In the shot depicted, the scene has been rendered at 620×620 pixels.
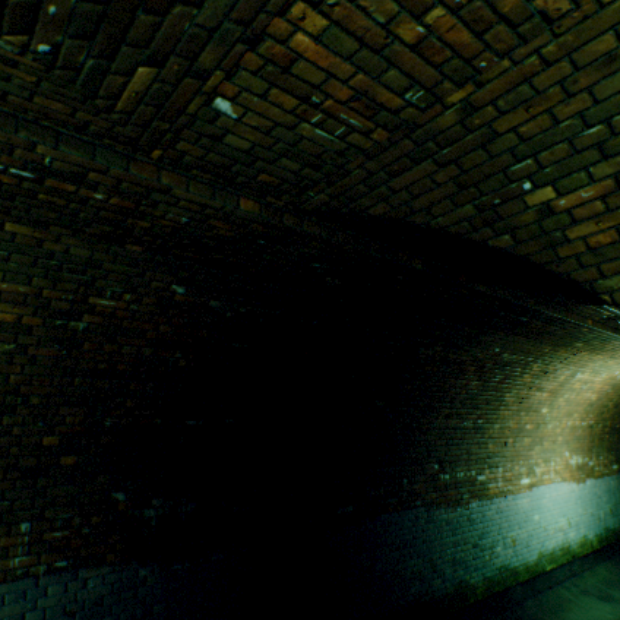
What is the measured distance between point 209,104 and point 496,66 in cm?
119

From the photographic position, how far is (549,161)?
2.30m

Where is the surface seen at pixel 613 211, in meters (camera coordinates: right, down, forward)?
(1.50, -0.47, 2.35)

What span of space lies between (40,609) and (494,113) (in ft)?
16.1

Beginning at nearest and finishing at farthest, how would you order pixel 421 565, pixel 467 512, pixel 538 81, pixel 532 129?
pixel 538 81
pixel 532 129
pixel 421 565
pixel 467 512

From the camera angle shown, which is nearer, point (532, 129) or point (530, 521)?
point (532, 129)

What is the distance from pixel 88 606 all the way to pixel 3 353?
7.85 feet

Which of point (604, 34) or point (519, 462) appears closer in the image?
point (604, 34)

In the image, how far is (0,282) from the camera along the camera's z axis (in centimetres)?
328

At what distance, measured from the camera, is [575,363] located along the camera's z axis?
28.3 ft

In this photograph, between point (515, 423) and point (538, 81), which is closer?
point (538, 81)

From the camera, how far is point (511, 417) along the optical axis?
8748 mm

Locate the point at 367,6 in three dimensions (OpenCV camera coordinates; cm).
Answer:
(20, -102, 170)

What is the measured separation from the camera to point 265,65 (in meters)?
1.92

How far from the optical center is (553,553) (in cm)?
931

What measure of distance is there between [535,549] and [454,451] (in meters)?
3.36

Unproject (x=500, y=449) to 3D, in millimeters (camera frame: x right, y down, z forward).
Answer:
(3657, 2707, 8695)

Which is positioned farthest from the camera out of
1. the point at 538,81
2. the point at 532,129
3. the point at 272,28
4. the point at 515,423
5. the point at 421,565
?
the point at 515,423

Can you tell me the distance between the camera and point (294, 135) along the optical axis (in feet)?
7.65

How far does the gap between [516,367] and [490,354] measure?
1112 millimetres

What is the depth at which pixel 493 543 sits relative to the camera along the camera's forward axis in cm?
806

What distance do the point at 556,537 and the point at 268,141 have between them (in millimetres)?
10653

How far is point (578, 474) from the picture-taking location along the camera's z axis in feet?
35.2
